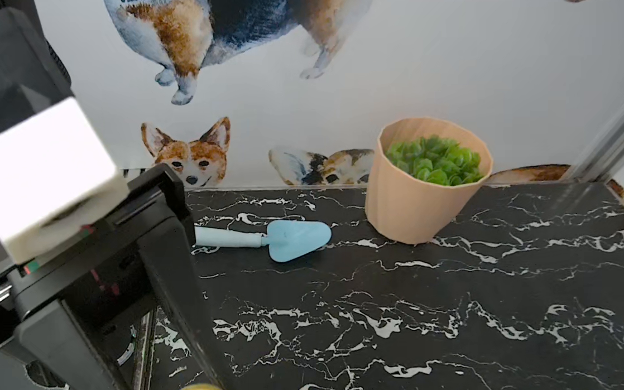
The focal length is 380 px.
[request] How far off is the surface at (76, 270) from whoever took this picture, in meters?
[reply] 0.127 meters
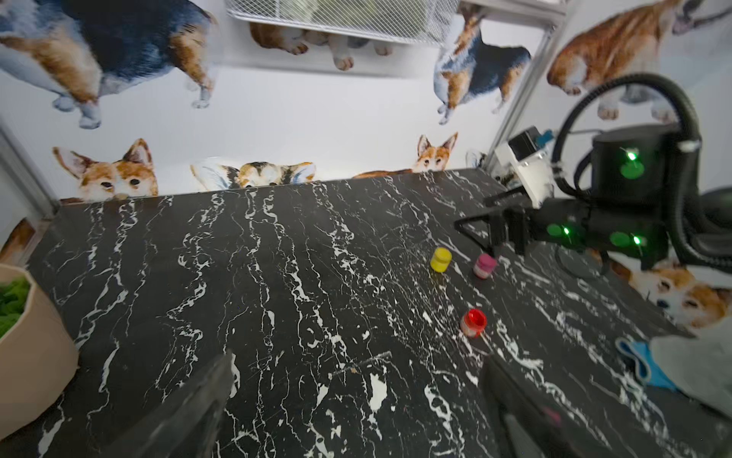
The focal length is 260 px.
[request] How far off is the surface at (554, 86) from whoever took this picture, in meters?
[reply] 0.722 meters
